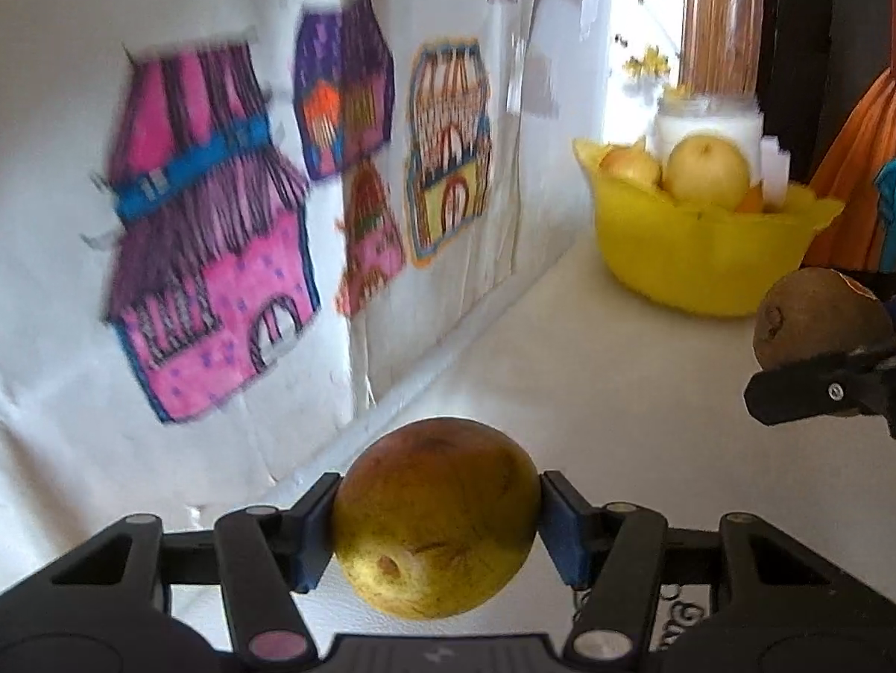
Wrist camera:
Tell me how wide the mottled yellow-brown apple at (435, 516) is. Roughly 4.8cm
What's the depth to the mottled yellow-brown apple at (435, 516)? Roughly 11.2cm
